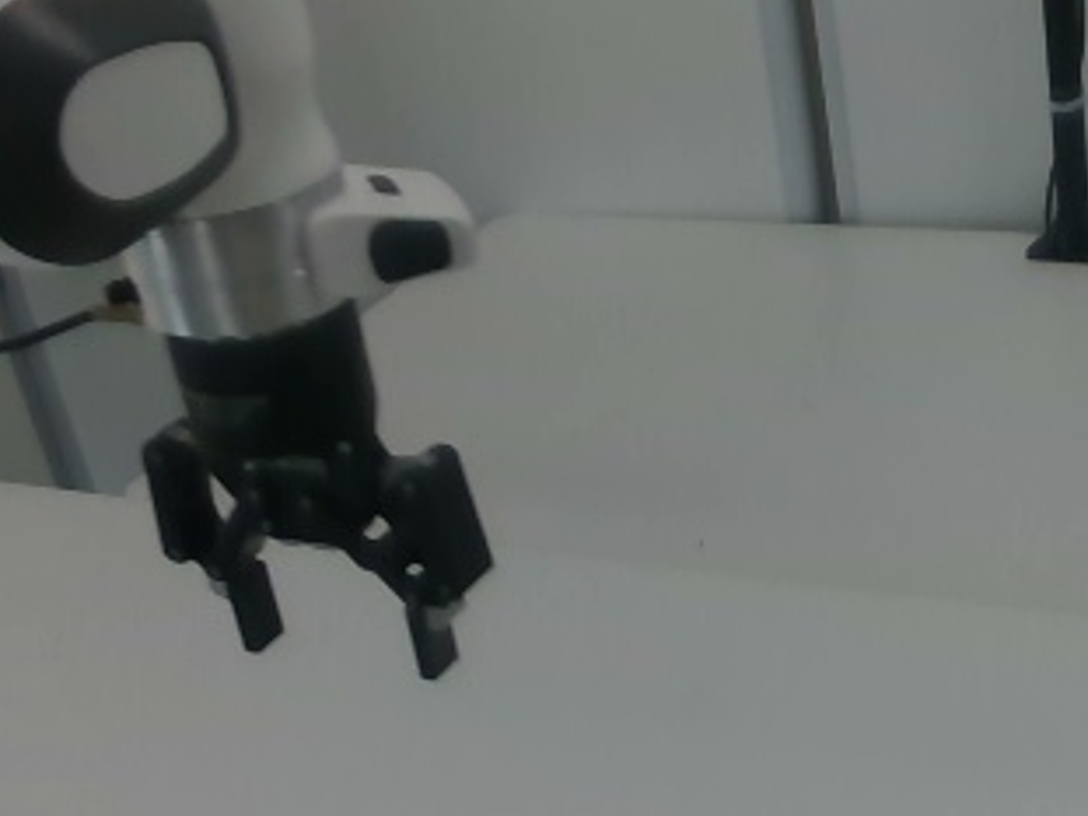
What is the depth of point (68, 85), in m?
0.673
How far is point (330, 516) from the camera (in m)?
0.860
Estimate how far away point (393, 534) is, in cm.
87.6
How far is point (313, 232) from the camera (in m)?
0.792
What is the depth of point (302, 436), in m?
0.831
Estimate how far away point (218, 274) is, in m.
0.784
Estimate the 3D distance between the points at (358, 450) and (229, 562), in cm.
9.9
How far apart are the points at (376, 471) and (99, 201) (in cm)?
18.6
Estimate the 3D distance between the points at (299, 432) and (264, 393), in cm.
2.1
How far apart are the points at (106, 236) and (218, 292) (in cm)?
8.2
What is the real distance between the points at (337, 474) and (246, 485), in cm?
4.2
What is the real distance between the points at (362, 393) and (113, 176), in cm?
16.8
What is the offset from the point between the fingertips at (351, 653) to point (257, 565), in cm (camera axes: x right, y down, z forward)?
-4.2, -3.8, 0.2
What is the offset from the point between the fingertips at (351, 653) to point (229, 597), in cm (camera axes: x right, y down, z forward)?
-5.2, -2.4, -0.5
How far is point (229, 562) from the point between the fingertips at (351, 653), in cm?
6.5
